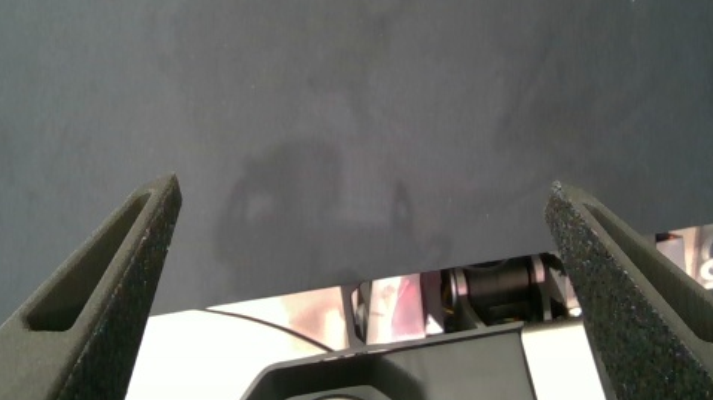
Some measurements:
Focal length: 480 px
[request] Where along the depth axis is point <67, 226>, counting from the camera? Give it in cm. A rough figure will do. Answer in a sentence.
[reply] Measured from the camera, point <67, 226> is 30 centimeters away.
[request] How far off is point <560, 149> from whoever took this picture? Give it in cm. A rough figure will do. Answer in a sentence.
[reply] The z-distance from the camera to point <560, 149> is 33 centimeters.
[request] So how far away from us is point <308, 55> in this picture? Give it in cm. A rough figure will do. Answer in a sentence.
[reply] From where the picture was taken, point <308, 55> is about 30 centimeters away.
[request] How far from the camera would you say point <448, 228> is? Give it in cm. A rough figure will do. Answer in a sentence.
[reply] Point <448, 228> lies at roughly 33 centimeters from the camera.
[request] Tell me the distance from the viewpoint to point <305, 284>. Give it in cm. A rough figure will do. Answer in a sentence.
[reply] Point <305, 284> sits 32 centimeters from the camera.
[request] Let me know the depth of point <463, 86>. Give it in cm. A rough figure will do. Answer in a sentence.
[reply] Point <463, 86> has a depth from the camera of 32 centimeters.
[request] Estimate depth: point <288, 3>. Give it in cm. A rough figure will do. Answer in a sentence.
[reply] The z-distance from the camera to point <288, 3> is 30 centimeters.
